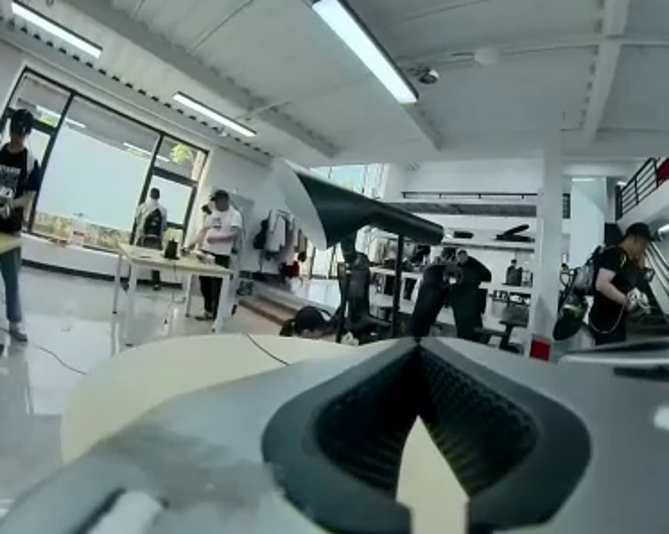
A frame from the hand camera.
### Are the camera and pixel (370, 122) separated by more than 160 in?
no

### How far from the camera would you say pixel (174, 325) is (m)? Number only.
2.214

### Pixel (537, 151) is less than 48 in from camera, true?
no

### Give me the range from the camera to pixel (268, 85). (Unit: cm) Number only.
202.0

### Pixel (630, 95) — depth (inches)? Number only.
33.8

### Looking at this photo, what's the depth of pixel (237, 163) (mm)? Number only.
3530

